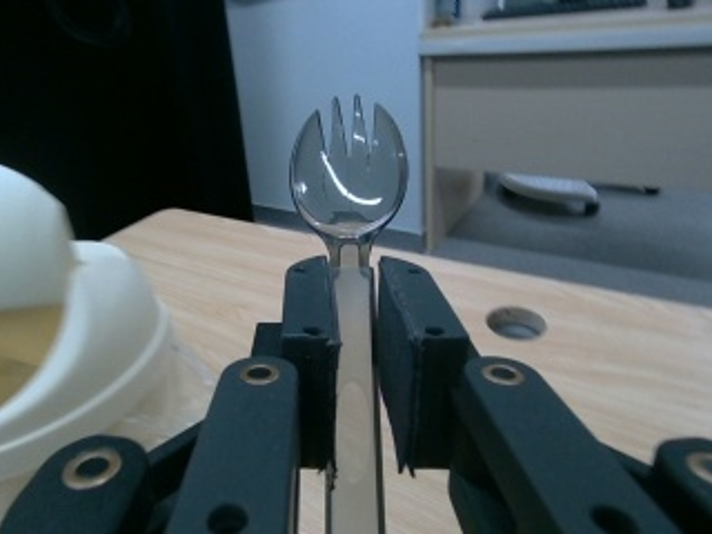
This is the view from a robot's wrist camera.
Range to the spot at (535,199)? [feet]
6.8

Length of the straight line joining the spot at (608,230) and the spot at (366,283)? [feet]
6.3

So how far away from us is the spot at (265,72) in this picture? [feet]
5.8

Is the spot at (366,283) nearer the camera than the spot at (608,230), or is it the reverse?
spot at (366,283)

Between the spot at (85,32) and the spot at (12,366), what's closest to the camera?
spot at (12,366)

